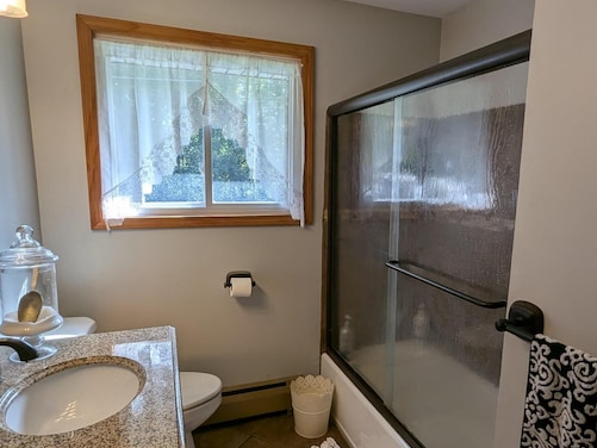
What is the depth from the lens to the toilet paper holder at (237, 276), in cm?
218.5
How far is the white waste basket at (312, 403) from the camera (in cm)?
221.7
